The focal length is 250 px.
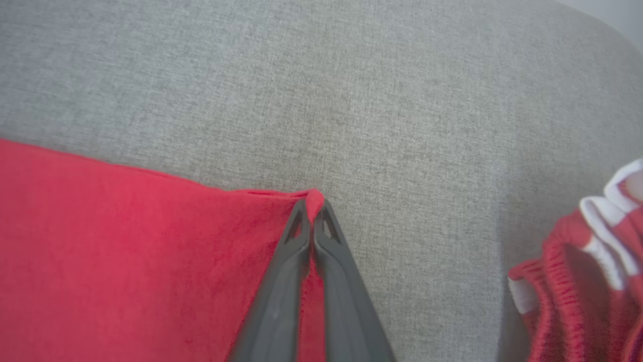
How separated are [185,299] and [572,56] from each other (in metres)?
0.28

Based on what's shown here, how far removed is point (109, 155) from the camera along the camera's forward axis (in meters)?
0.10

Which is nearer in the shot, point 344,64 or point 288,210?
point 288,210

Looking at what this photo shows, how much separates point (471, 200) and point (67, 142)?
0.597 ft

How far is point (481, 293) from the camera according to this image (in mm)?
114

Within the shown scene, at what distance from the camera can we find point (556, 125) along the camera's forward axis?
0.14m

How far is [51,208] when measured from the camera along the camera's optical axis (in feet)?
0.30

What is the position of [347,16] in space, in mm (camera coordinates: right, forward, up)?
(15, 134, 101)

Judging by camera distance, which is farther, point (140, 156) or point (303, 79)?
point (303, 79)

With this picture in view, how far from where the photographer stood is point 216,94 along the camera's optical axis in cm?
11.0

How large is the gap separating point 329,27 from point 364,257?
12.0 centimetres

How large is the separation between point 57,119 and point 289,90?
0.321 ft

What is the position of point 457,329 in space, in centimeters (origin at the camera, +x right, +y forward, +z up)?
(6.2, 11.0, -5.9)

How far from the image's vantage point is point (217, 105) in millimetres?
109

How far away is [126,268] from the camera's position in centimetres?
9.2

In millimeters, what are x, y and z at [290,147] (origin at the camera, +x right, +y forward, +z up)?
(-14, 111, 24)

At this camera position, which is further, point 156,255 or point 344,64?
point 344,64

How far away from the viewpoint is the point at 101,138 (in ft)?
0.32

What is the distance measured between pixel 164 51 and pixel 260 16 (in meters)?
0.05

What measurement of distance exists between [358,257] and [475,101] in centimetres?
11.0

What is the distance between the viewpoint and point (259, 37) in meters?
0.12
